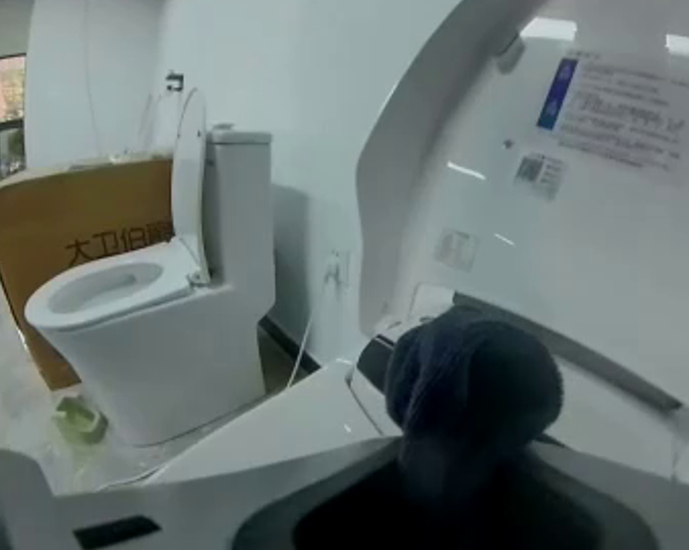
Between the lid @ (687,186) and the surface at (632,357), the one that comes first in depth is the lid @ (687,186).
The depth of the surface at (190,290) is 0.675 meters.
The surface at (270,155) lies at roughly 0.663 meters from the camera.
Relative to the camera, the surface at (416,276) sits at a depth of 0.331 meters.
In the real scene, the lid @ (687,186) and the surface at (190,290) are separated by 0.799 meters, point to point.
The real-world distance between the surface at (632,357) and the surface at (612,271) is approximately 0.072 meters.
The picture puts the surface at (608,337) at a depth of 0.176 meters.
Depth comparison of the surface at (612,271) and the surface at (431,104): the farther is the surface at (431,104).
